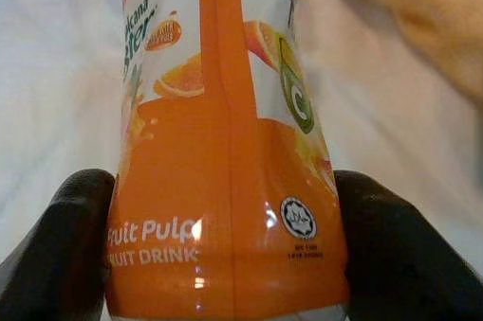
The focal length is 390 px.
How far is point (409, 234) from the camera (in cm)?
6.5
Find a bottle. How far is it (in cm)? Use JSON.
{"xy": [220, 117], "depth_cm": 7.3}
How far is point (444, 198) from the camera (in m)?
0.126
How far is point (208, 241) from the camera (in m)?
0.063
